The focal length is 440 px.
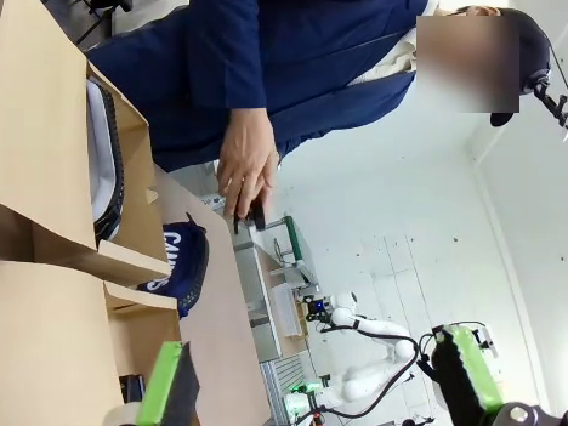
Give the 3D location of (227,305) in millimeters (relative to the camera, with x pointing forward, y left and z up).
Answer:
(1061, 139, -226)

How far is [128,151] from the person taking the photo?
2.020 ft

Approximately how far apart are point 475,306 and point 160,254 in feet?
10.138

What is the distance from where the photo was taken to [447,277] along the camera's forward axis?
324.4 centimetres

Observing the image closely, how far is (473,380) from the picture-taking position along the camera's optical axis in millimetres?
104

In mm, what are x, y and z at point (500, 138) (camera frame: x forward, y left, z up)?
(3047, -1641, 577)

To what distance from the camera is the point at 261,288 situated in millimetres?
2225

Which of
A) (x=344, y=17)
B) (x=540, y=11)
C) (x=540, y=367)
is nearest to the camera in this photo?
(x=344, y=17)

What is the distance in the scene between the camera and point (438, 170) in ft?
11.871

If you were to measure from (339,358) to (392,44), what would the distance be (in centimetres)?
268.3

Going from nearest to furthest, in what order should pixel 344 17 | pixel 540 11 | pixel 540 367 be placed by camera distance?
pixel 344 17
pixel 540 11
pixel 540 367

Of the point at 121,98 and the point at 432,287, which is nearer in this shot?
the point at 121,98

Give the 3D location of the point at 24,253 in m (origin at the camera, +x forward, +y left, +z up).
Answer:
(0.402, 0.269, -0.039)

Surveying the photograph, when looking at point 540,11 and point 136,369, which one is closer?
point 136,369

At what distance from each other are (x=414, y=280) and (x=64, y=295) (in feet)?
10.516

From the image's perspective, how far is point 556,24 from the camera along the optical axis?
6.630 feet

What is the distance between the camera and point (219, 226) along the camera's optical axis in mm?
1200

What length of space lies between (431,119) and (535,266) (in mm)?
1397

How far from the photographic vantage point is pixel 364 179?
12.105 ft

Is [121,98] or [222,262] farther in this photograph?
[222,262]

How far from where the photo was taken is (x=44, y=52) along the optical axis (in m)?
0.363

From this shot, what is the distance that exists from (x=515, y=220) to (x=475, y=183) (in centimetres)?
57.4

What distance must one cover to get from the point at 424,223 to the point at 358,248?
574 millimetres
